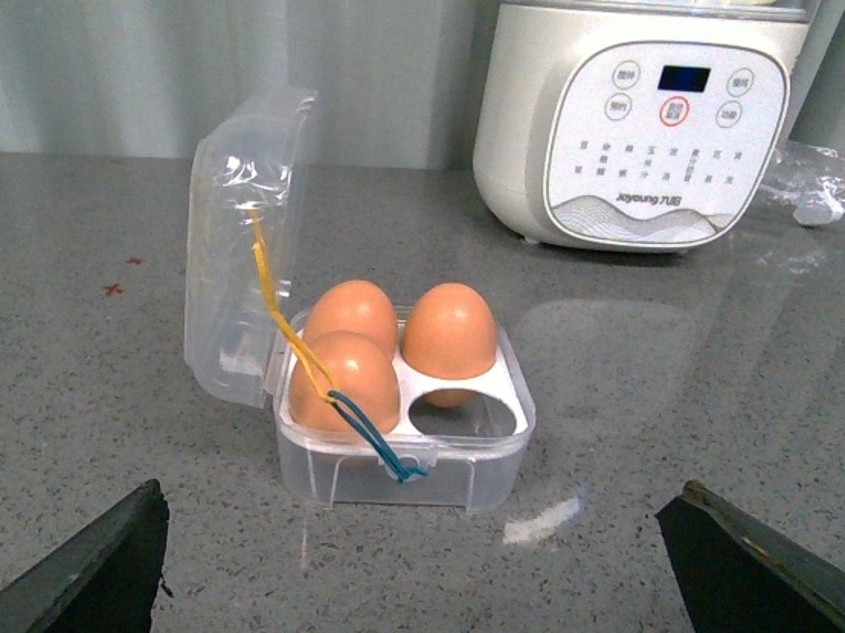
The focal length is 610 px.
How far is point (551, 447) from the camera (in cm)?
27.3
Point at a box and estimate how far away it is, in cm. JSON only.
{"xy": [469, 449], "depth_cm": 21.5}
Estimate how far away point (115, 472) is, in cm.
24.5
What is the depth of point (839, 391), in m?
0.327
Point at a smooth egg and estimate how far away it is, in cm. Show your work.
Position in the image: (356, 305)
Endpoints: (313, 308), (397, 322)
Size in the image = sqrt((397 - 313)^2 + (322 - 308)^2) = 85 px
Physical size ≈ 3.6 cm
Distance from the camera = focal length * physical size / size in the image = 610 * 3.6 / 85 = 25.8 cm
